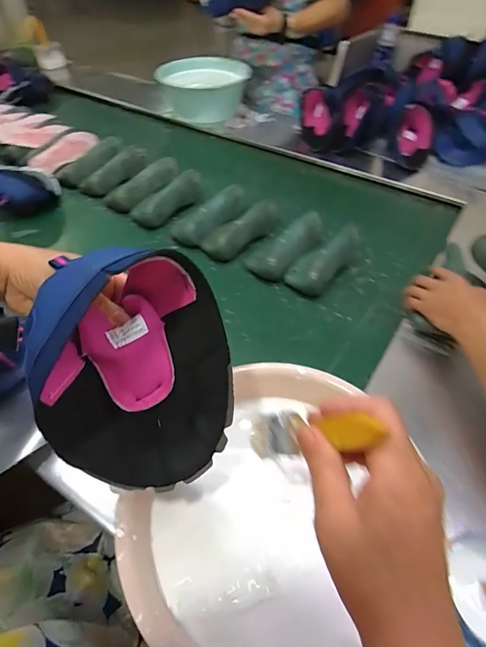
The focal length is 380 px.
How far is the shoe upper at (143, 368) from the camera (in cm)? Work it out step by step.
Endpoints: (129, 248), (129, 488)
Real size ≈ 20.6 cm
Apparent size = 488 − 248 = 240 px
Distance = focal length × real size / apparent size = 380 × 20.6 / 240 = 32.6 cm
